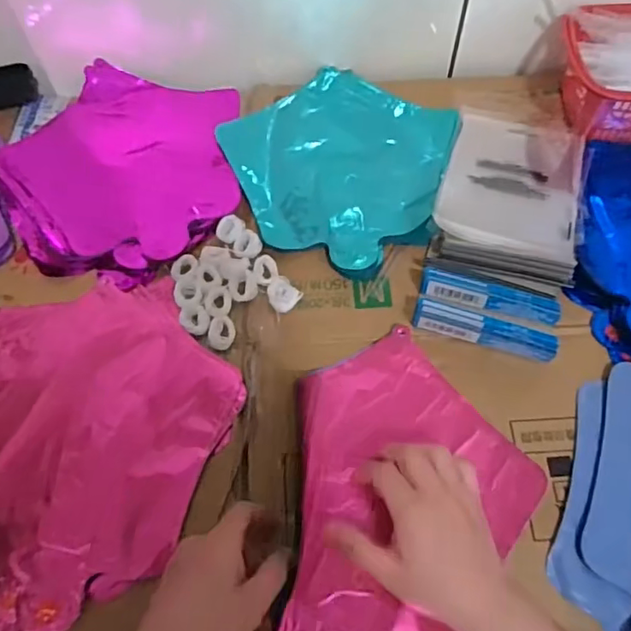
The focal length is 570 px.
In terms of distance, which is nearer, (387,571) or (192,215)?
(387,571)

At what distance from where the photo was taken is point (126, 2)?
593 millimetres

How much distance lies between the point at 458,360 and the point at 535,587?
174mm

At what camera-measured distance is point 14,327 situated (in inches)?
19.66

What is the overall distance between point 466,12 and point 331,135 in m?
0.202

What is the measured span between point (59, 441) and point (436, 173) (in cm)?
41.3

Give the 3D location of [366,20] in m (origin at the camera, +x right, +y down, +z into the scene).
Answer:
(0.055, -0.319, 0.618)

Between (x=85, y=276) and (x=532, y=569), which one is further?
(x=85, y=276)

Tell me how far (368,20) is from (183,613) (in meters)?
0.586

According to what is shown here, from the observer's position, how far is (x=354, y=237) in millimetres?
532

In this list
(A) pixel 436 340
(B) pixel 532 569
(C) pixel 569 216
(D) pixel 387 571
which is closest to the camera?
(D) pixel 387 571

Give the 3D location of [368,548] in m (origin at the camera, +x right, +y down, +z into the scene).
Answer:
(0.034, 0.148, 0.362)

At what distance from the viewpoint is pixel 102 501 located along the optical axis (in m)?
0.424

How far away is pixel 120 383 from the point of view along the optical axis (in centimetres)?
46.6

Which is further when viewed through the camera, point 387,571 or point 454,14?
point 454,14

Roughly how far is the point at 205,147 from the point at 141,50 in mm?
144

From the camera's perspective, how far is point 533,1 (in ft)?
1.971

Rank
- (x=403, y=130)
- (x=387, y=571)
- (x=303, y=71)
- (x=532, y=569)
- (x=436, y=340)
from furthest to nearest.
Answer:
(x=303, y=71)
(x=403, y=130)
(x=436, y=340)
(x=532, y=569)
(x=387, y=571)

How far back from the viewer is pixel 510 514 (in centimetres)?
41.9

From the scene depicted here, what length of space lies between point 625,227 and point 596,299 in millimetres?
88

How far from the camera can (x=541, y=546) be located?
16.36 inches

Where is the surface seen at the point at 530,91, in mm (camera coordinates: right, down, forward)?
(242, -252, 643)

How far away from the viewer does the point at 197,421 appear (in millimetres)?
451
